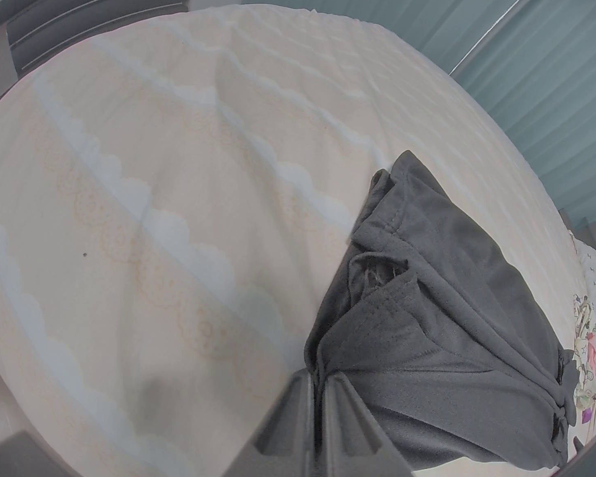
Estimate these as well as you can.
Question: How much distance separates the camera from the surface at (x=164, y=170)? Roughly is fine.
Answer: Roughly 10 cm

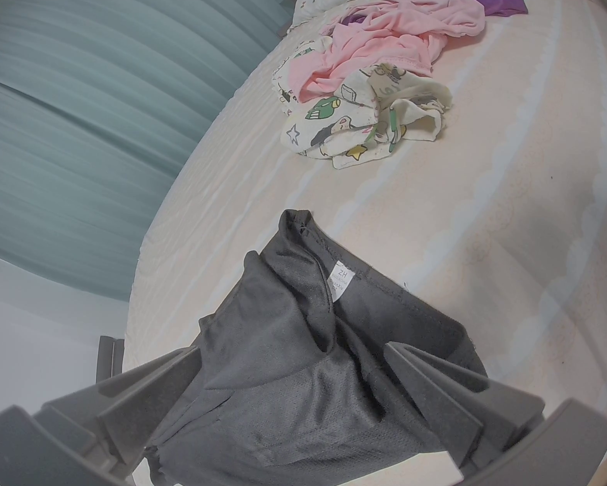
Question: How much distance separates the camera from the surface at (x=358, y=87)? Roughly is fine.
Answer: Roughly 15 cm

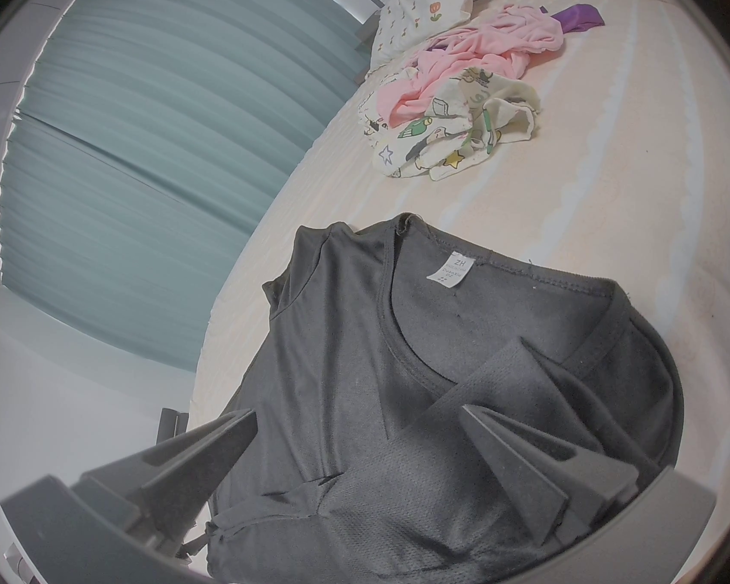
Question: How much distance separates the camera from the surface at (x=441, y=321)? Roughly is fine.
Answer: Roughly 14 cm

